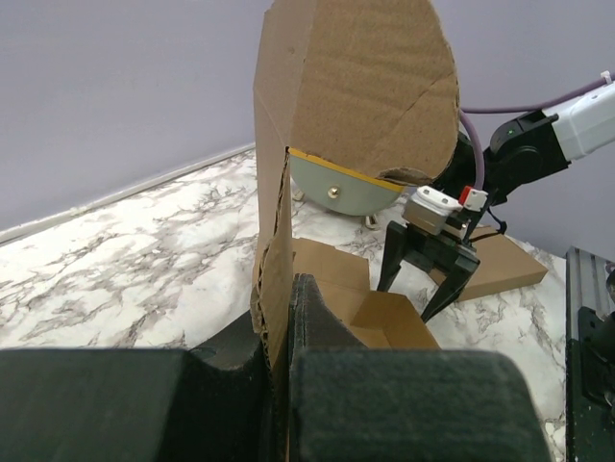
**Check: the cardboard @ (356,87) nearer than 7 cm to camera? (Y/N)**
N

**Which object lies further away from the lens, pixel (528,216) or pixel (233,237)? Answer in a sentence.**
The more distant is pixel (528,216).

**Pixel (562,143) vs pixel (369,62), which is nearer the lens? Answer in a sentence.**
Pixel (369,62) is nearer.

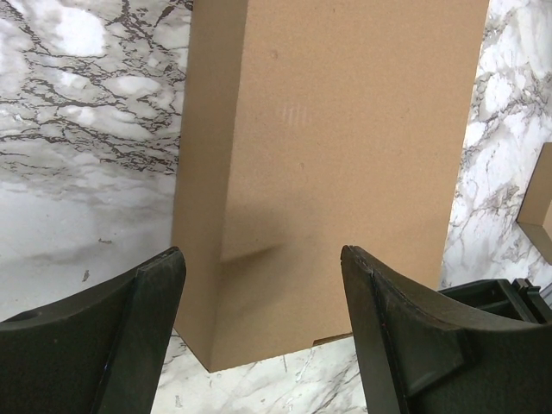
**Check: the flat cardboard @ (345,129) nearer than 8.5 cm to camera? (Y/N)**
N

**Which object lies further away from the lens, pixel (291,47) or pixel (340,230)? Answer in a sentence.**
The more distant is pixel (340,230).

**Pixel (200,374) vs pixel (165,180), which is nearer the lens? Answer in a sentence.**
Pixel (165,180) is nearer.

